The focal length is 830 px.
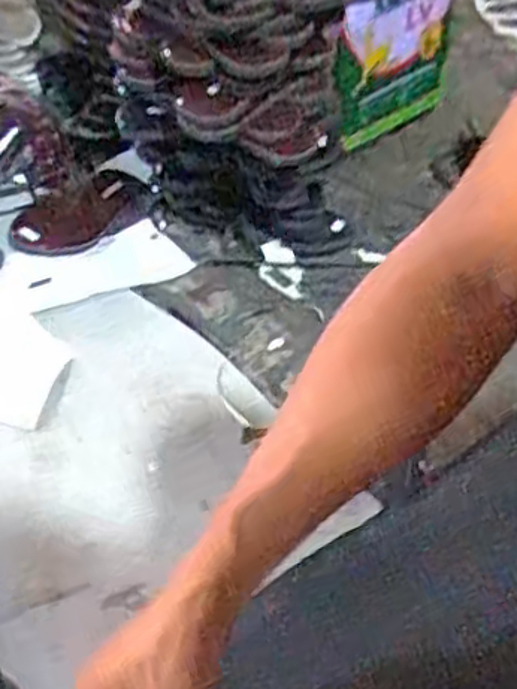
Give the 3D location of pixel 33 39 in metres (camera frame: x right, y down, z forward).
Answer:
(-0.338, -0.435, 1.348)

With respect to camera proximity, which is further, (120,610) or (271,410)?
(271,410)

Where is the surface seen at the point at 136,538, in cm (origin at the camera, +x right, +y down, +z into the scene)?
(-11.3, 17.9, 74.8)

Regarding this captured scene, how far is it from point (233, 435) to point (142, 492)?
0.12m

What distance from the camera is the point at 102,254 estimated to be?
1093 mm

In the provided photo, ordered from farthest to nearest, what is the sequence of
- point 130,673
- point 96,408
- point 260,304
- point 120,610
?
point 260,304 > point 96,408 > point 120,610 > point 130,673

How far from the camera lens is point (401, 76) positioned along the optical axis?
50.75 inches

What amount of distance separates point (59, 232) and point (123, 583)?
0.57 meters

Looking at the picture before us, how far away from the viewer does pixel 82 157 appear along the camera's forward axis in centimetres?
122.5

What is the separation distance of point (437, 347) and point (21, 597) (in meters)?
0.44

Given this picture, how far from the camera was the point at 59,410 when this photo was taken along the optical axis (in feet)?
2.81

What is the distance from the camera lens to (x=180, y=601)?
44.1 centimetres

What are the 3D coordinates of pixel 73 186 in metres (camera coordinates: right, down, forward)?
(-0.254, -0.205, 1.195)

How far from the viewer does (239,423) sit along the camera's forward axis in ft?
2.83

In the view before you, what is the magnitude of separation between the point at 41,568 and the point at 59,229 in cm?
55.1

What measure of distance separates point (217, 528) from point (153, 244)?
0.72 metres

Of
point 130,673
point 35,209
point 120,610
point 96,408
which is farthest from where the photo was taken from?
point 35,209

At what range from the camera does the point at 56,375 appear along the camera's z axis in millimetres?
886

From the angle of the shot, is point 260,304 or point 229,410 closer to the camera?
point 229,410

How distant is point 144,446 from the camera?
0.83 m

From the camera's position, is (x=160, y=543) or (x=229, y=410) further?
(x=229, y=410)

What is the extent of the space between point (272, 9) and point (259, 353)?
33.3 centimetres

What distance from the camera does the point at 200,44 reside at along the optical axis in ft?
2.96
